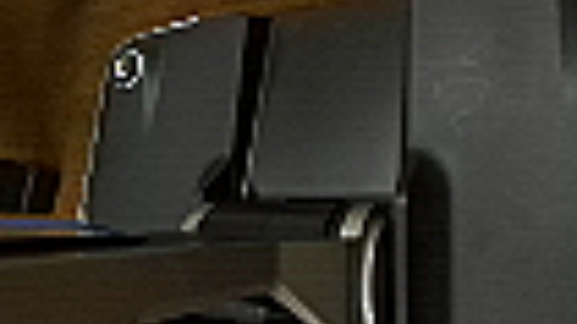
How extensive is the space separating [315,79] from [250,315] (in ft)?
0.997

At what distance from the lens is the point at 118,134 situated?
2.094 ft

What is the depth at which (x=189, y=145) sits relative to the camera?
57.3 cm

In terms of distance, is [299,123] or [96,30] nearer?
[299,123]

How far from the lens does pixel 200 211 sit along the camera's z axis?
0.450 metres

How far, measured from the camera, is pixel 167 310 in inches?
8.24

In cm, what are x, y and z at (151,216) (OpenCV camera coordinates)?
(-16.2, 6.5, 58.1)

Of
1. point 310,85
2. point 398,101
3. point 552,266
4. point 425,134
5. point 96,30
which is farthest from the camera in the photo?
point 96,30

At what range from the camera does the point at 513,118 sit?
42.0 cm

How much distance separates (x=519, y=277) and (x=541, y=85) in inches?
6.24

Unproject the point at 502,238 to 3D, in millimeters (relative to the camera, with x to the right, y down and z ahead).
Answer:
(170, 61, 402)

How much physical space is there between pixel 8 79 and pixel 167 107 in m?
0.769

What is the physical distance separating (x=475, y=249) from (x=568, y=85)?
0.154m

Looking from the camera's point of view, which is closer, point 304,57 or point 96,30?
point 304,57

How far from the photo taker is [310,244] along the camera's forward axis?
321 millimetres

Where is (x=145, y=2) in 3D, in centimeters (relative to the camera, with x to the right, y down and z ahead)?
(-29.3, -32.8, 100.4)

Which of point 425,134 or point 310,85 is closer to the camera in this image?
point 425,134

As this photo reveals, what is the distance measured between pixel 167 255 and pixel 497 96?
0.329 metres

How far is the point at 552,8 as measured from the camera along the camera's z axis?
1.388 ft

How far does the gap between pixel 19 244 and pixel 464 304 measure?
0.327 metres

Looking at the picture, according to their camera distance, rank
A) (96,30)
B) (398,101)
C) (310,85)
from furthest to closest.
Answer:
(96,30) → (310,85) → (398,101)

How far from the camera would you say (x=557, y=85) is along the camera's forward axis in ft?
1.349

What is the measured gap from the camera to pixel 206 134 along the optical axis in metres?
0.565
